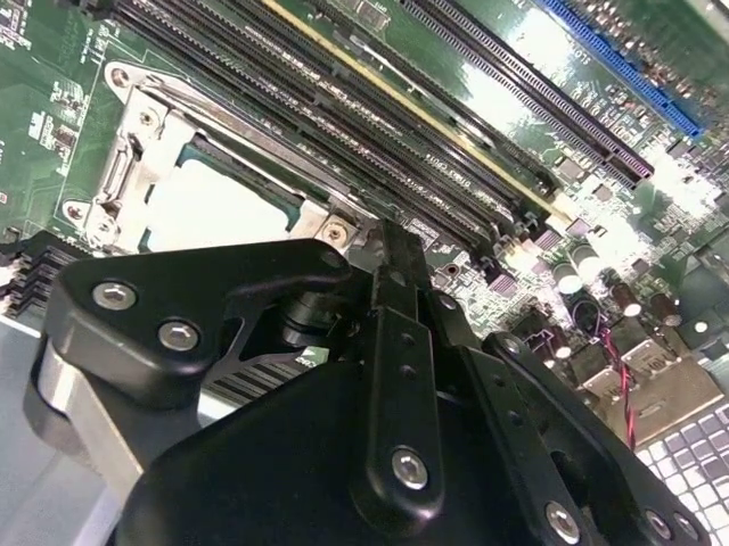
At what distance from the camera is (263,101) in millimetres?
139

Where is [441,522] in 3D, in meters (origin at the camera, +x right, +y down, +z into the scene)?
(0.011, 0.036, 0.064)

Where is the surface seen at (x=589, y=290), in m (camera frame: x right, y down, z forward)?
(0.086, 0.008, 0.170)

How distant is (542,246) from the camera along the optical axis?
141mm

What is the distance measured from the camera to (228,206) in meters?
0.153

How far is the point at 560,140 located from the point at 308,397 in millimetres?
115

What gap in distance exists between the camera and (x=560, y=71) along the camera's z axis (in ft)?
0.426

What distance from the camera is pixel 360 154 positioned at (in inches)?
5.76

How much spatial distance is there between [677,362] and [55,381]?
19.1cm

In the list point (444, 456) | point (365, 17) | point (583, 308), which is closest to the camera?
point (444, 456)

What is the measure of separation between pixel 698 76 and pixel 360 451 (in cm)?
9.4

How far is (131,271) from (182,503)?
0.042m

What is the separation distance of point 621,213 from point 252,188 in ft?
0.413

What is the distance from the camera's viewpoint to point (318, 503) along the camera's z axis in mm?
59

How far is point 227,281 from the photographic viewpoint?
0.286 ft

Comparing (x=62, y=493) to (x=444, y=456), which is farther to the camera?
(x=62, y=493)

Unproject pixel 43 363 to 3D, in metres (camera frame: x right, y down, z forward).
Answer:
(-0.052, 0.015, 0.073)

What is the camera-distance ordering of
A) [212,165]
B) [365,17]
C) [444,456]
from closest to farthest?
[444,456]
[365,17]
[212,165]

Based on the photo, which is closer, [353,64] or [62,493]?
[353,64]

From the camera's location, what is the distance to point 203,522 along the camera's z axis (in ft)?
0.167

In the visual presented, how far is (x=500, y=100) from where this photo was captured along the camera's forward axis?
0.443 feet

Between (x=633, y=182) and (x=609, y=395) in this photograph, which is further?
(x=609, y=395)

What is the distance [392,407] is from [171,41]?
12.3 cm
